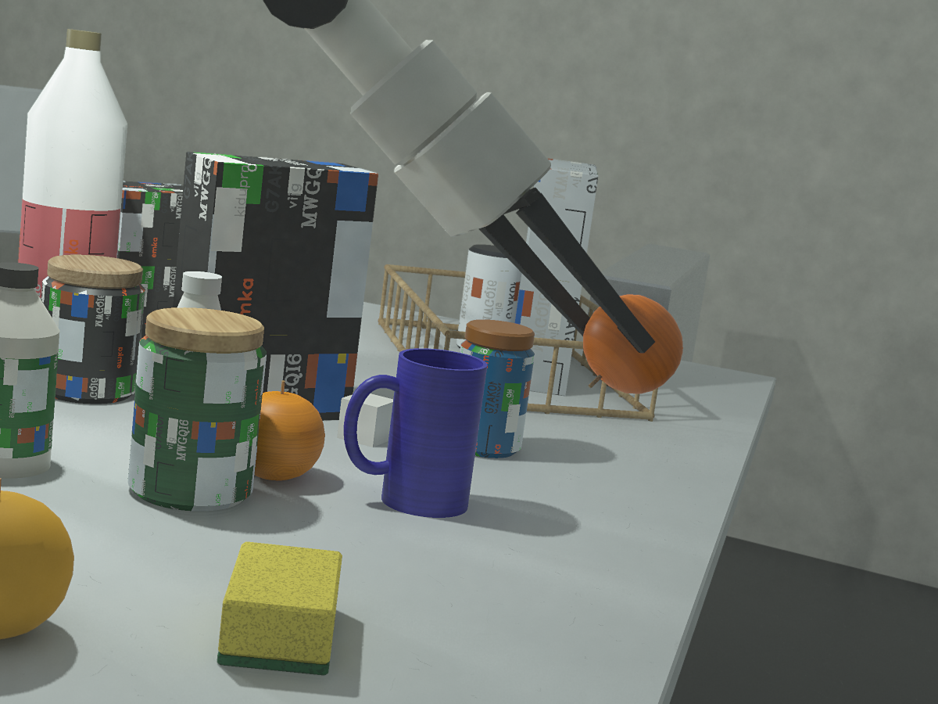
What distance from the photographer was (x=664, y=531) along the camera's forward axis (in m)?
1.051

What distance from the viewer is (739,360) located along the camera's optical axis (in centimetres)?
315.4

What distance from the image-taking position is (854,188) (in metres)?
3.002

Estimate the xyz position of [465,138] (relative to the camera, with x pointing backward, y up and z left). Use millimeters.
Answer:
(-787, 123, 2)

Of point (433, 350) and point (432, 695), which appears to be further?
point (433, 350)

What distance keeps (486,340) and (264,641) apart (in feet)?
1.565

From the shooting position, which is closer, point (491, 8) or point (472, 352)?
point (472, 352)

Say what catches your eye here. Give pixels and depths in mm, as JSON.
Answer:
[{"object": "cube", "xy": [370, 420], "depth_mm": 1167}]

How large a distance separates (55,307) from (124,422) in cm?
11.7

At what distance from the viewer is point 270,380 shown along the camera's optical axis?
1189 mm

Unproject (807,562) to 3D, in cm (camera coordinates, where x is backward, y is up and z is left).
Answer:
(-311.0, -47.8, -76.7)

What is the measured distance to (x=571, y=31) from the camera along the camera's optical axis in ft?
10.469

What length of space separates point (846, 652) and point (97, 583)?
208.6 cm

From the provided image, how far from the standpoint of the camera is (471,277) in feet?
5.183

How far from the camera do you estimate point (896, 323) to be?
3009 millimetres

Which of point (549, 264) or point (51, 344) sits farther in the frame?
point (549, 264)

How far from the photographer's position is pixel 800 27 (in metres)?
2.996

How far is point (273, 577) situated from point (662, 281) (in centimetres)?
132.2
